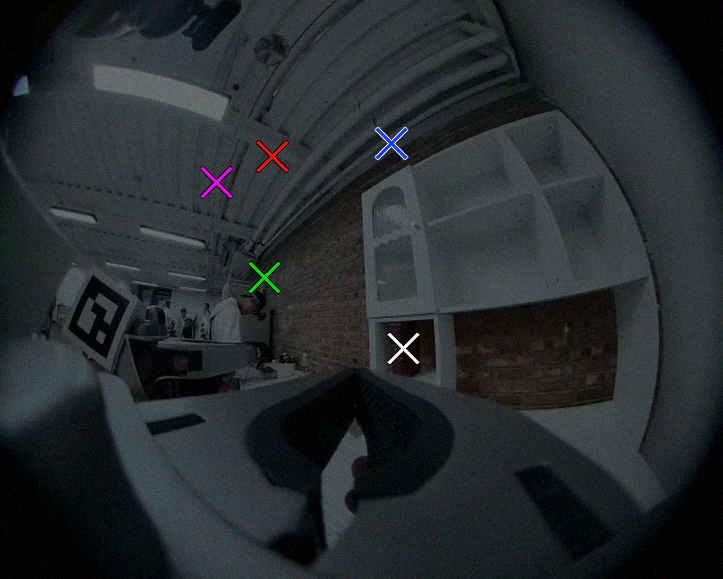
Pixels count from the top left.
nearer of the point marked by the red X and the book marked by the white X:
The book marked by the white X.
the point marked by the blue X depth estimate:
118cm.
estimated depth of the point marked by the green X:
294cm.
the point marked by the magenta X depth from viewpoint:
154cm.
